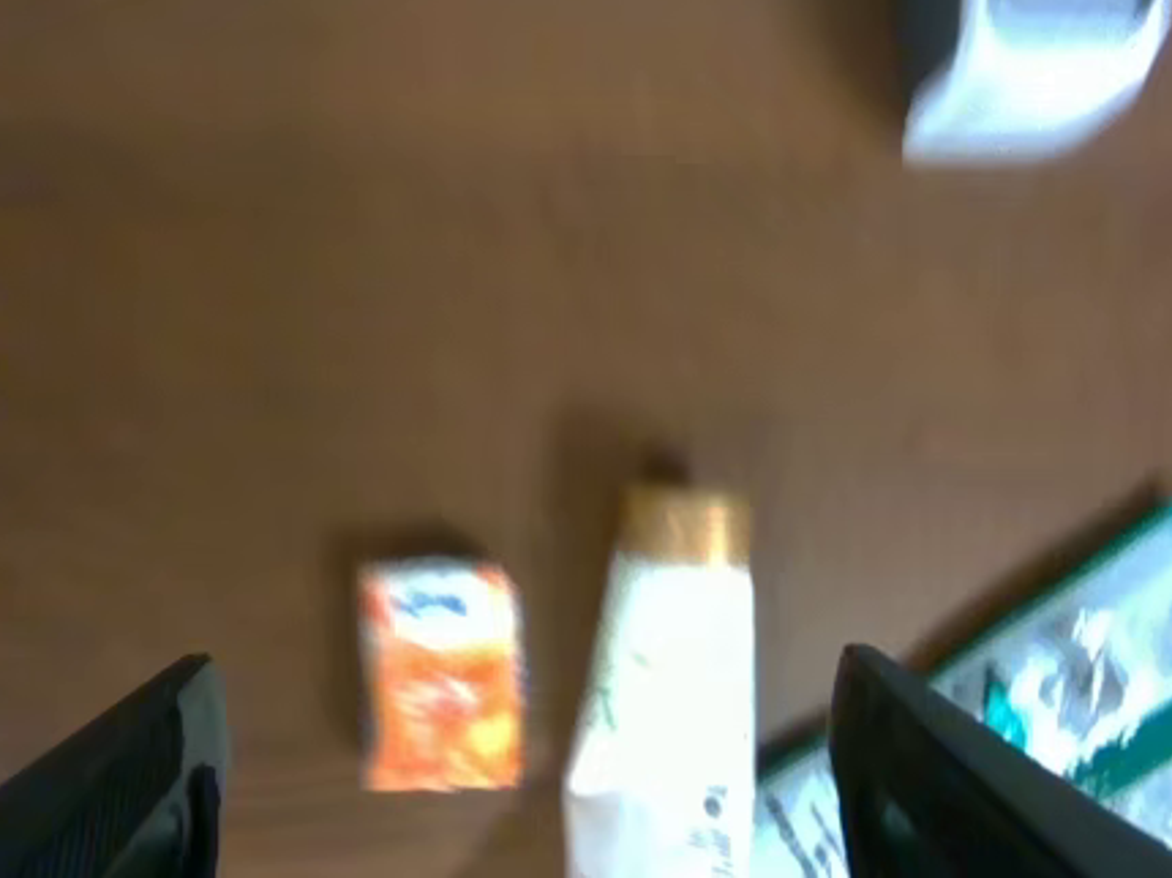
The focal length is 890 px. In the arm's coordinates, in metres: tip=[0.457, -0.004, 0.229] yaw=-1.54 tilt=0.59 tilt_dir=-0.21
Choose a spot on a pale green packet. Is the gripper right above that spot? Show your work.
Pale green packet: at (1140, 677)
Going straight down, the gripper lands at: (427, 550)
Error right in the picture ≈ 0.291 m
Error up in the picture ≈ -0.052 m
Picture right, in the arm's axes = (cos(yaw), sin(yaw)) = (cos(-1.54), sin(-1.54)) = (0.031, -1.000)
Picture up, in the arm's axes = (-sin(yaw), cos(yaw)) = (1.000, 0.031)
Move = error right * picture right + error up * picture up = 0.291 * (0.031, -1.000) + (-0.052) * (1.000, 0.031) = (-0.043, -0.293) m
Target = tip + move = (0.457, -0.004) + (-0.043, -0.293) = (0.414, -0.297) m
Distance to move = sqrt((-0.043)^2 + (-0.293)^2) = 0.296 m
Lined up (within 0.02 m)? 0.296 >= 0.02, so no
